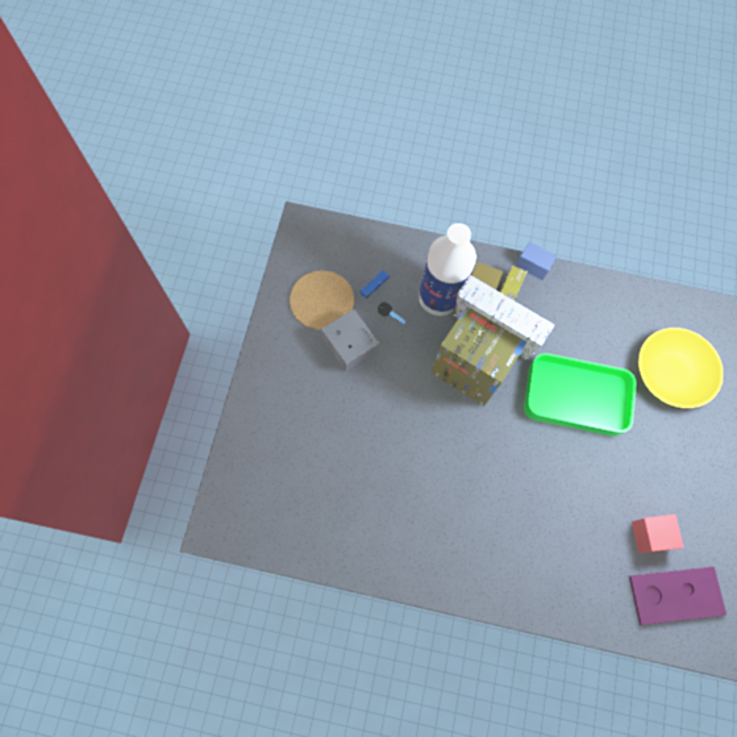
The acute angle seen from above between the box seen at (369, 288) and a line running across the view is 46 deg.
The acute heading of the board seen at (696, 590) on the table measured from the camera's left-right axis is 6 deg.
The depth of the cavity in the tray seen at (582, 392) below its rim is 1.0 in.
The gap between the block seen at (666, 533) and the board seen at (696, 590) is 1.1 in.
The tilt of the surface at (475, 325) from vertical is 90 deg.
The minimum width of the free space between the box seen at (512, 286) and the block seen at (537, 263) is 0.7 in.
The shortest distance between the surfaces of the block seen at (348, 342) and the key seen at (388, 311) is 1.4 in.
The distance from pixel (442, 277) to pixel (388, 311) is 5.5 in.
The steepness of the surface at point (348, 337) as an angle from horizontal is 1 deg.
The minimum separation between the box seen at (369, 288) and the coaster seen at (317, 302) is 0.4 in.
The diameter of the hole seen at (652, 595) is 1.0 in.
